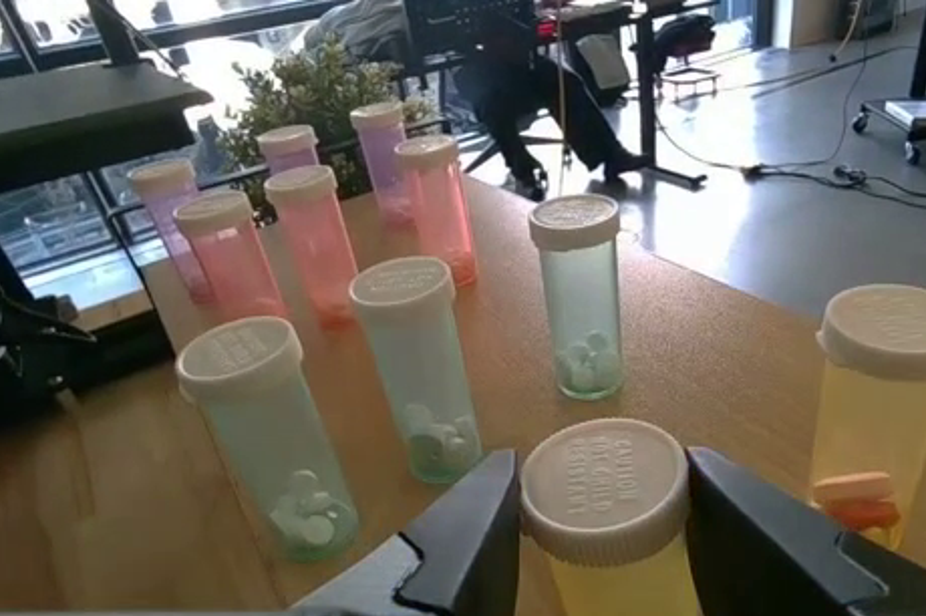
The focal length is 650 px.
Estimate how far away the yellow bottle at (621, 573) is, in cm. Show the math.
Real span ≈ 2.0 cm
Opposite edges: (556, 580), (688, 567)
Apparent span = √((688 − 556)² + (580 − 567)²) = 133 px
Depth = focal length × real span / apparent span = 650 × 2.0 / 133 = 9.8 cm
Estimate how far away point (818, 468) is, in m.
0.16
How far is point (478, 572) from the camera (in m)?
0.07
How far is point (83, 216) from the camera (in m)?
3.19
